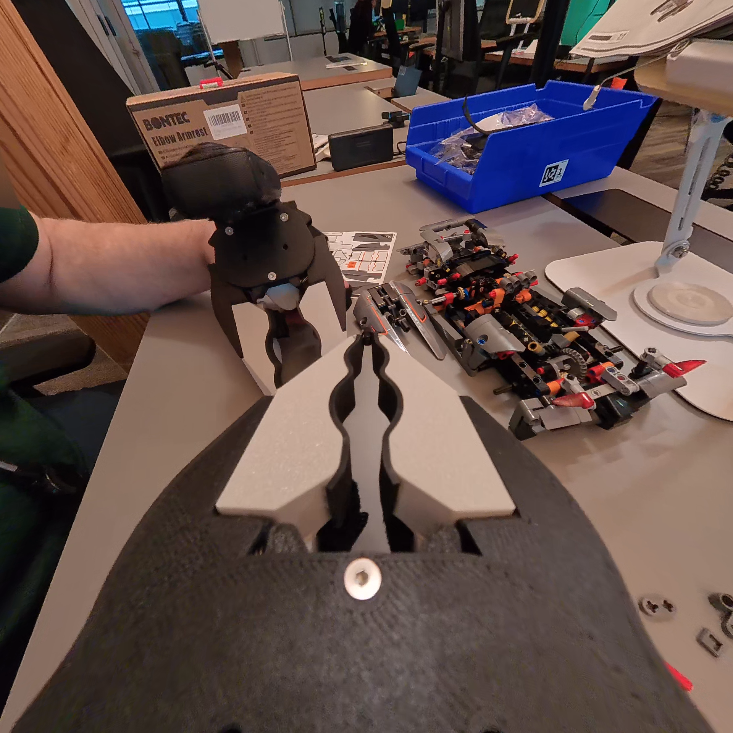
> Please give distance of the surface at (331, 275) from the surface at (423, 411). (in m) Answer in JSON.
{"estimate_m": 0.170}
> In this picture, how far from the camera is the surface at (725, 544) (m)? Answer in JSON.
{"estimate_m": 0.176}
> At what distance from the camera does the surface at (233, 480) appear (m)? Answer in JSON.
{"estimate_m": 0.069}
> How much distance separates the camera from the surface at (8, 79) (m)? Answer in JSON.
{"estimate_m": 0.404}
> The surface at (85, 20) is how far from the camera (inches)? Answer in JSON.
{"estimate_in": 126.0}
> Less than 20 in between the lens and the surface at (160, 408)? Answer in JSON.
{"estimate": true}
